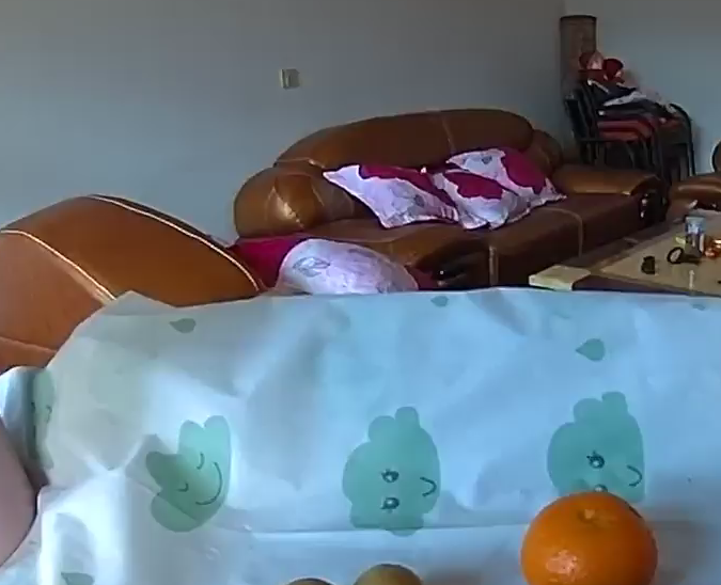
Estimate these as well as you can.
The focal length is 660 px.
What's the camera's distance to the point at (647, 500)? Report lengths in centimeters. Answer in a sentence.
In camera coordinates, the point at (647, 500) has a depth of 25 cm.

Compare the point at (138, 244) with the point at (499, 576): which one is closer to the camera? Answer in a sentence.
Of the two, the point at (138, 244) and the point at (499, 576), the one nearest the camera is the point at (499, 576).

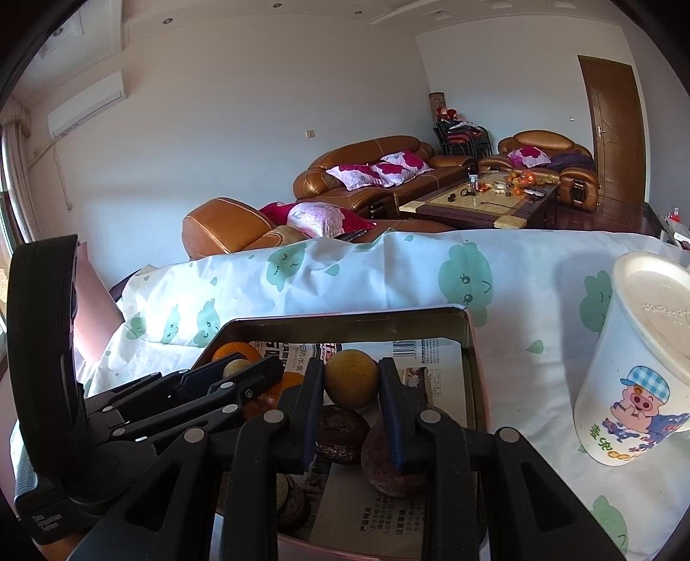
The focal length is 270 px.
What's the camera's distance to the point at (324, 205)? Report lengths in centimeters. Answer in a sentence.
In camera coordinates, the point at (324, 205) has a depth of 140 cm.

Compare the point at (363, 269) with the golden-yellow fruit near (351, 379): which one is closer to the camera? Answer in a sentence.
Of the two, the point at (363, 269) and the golden-yellow fruit near (351, 379), the one nearest the camera is the golden-yellow fruit near (351, 379).

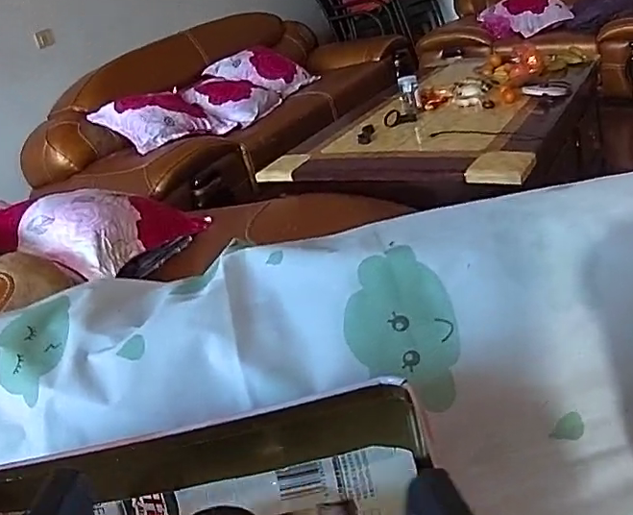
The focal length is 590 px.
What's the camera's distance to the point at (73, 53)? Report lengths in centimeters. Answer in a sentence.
In camera coordinates, the point at (73, 53) has a depth of 269 cm.

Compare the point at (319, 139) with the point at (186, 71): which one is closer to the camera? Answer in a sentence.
Of the two, the point at (319, 139) and the point at (186, 71), the one nearest the camera is the point at (319, 139).

